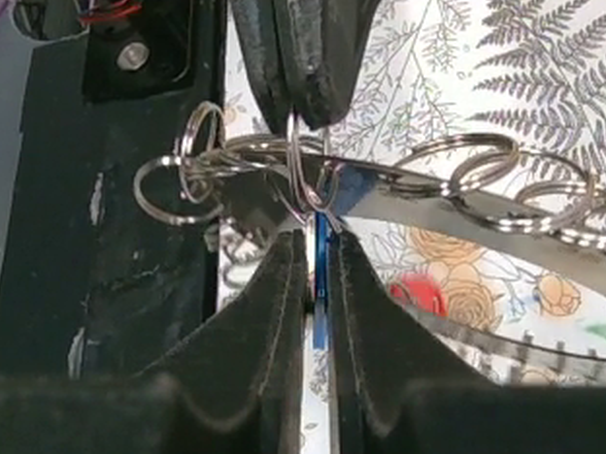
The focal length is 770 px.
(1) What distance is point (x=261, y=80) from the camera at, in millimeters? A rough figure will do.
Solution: about 111 millimetres
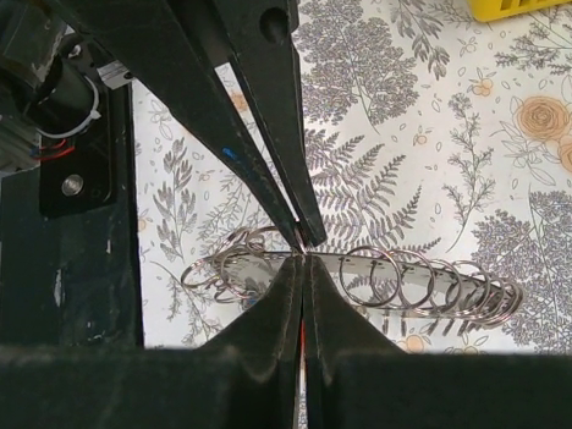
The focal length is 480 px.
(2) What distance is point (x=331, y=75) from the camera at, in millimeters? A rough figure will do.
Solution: about 412 millimetres
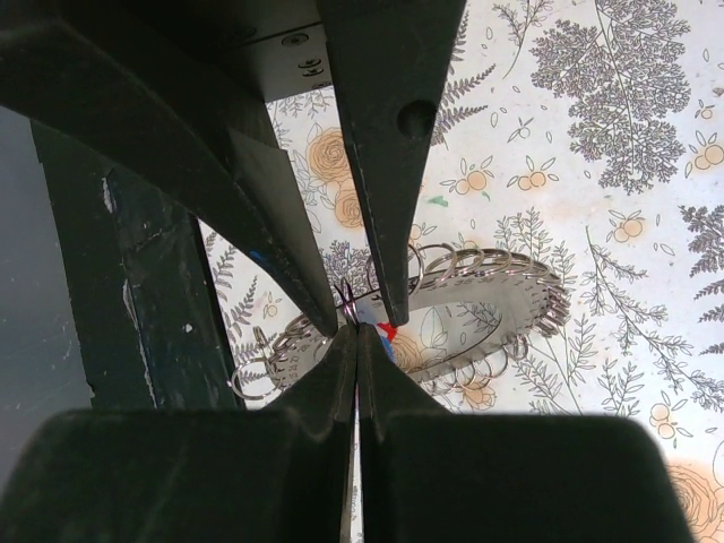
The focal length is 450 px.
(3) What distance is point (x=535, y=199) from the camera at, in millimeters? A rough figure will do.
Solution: about 273 millimetres
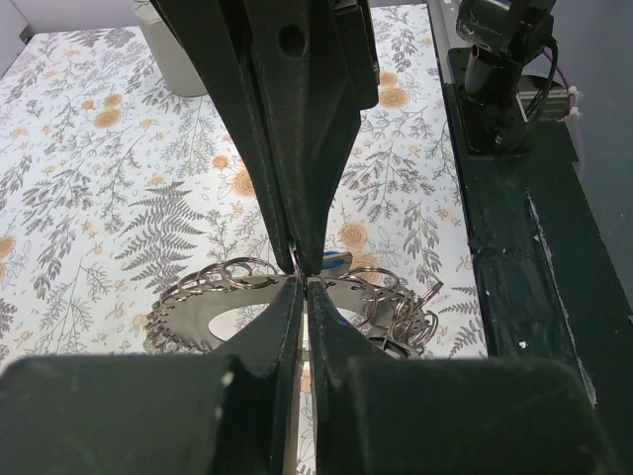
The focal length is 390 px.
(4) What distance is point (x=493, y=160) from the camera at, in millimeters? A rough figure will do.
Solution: about 437 millimetres
